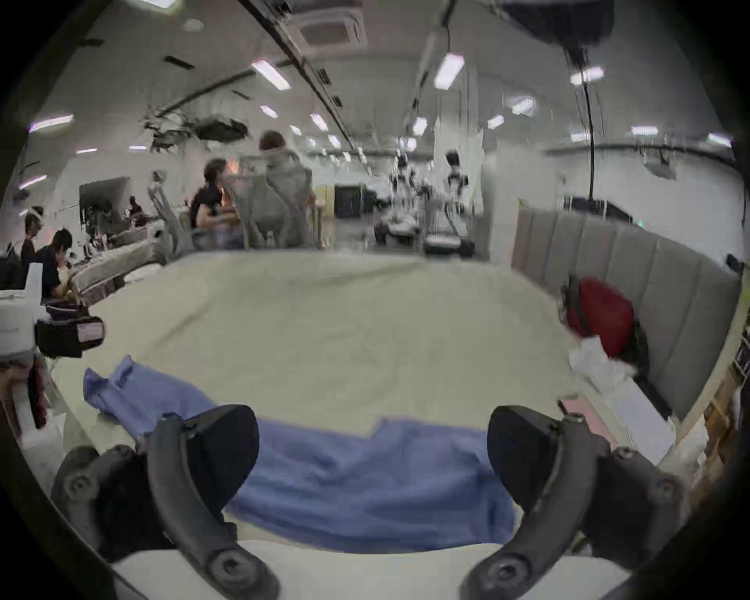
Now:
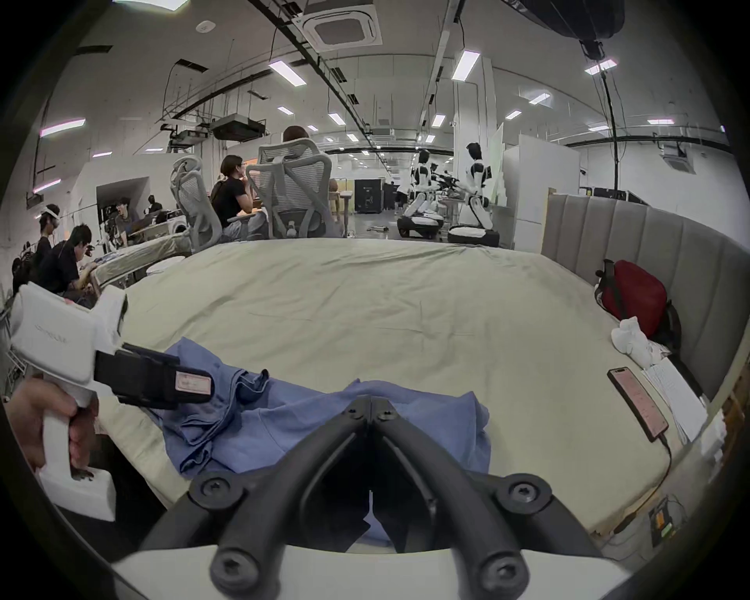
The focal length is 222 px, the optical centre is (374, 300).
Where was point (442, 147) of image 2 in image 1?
[424, 150]
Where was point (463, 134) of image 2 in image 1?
[443, 140]
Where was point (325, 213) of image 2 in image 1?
[302, 223]
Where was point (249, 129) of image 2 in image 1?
[232, 129]
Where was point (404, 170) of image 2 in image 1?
[384, 174]
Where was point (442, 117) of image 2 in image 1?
[424, 122]
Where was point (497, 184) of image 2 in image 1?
[474, 192]
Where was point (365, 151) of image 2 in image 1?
[346, 154]
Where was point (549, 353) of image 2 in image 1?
[495, 380]
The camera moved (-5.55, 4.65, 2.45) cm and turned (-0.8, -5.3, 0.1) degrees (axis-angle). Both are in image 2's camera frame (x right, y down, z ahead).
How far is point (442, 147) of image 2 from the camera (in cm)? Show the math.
In image 1: (424, 150)
Lens distortion: too large to triangulate
Depth by eye ≈ 608.6 cm
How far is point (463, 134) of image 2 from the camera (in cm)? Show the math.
In image 1: (443, 140)
Lens distortion: too large to triangulate
Depth by eye ≈ 432.5 cm
